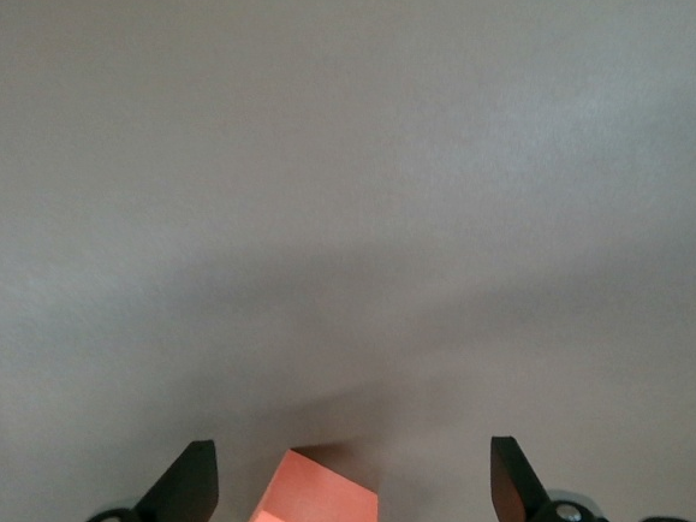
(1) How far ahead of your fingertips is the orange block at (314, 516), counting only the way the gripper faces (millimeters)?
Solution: 68 millimeters from the fingertips.
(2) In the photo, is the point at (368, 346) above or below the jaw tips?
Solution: In the photo, the point at (368, 346) is above the jaw tips.
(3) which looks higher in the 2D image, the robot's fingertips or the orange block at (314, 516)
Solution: In the 2D image, the robot's fingertips appear higher than the orange block at (314, 516).
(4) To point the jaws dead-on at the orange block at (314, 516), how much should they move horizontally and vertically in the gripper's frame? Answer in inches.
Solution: Shift 1.0 inches left and 2.9 inches down.
